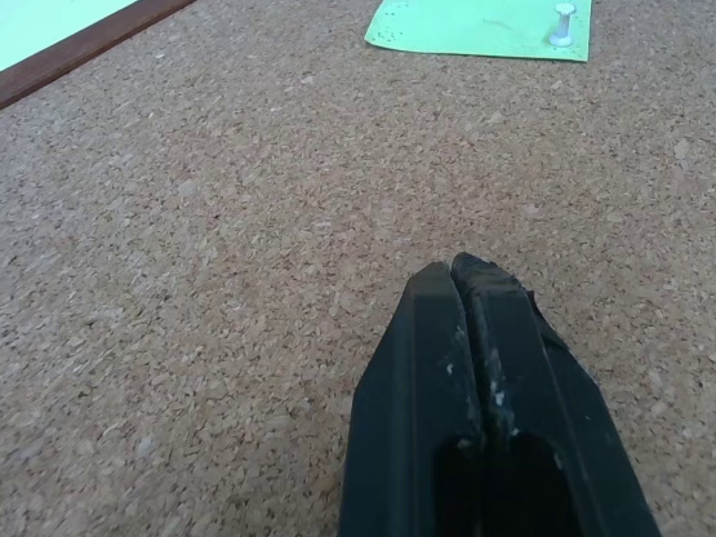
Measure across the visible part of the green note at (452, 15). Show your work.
Physical size: about 7.5 cm
Edge pixels: (377, 11), (588, 23)
Size in pixels = sqrt((588 - 377)^2 + (23 - 11)^2) = 211 px
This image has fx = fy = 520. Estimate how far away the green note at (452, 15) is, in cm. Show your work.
Depth = focal length * physical size / size in pixels = 520 * 7.5 / 211 = 18.5 cm
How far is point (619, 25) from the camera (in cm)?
17.5
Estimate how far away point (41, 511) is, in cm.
8.5
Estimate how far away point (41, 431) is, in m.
0.09
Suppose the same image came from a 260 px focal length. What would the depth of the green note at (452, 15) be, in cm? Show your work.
Depth = focal length * physical size / size in pixels = 260 * 7.5 / 211 = 9.2 cm
